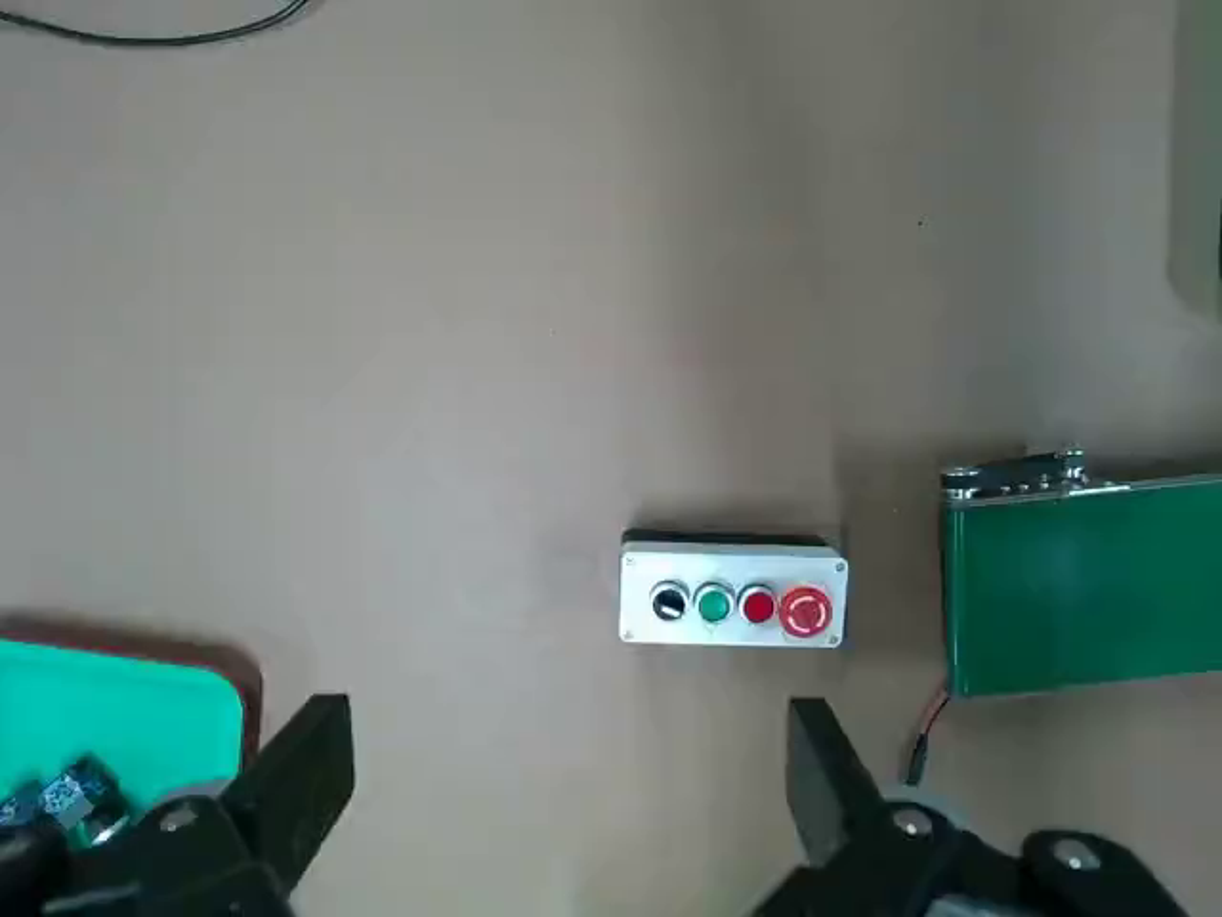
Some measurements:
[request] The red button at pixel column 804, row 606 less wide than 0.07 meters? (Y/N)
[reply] Y
